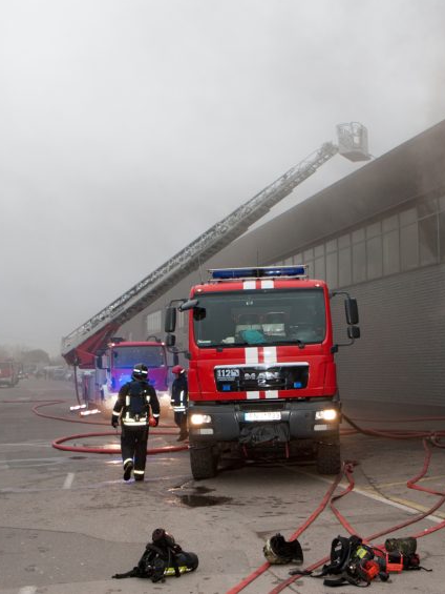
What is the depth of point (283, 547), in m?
5.24
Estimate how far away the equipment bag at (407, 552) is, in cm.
510.5
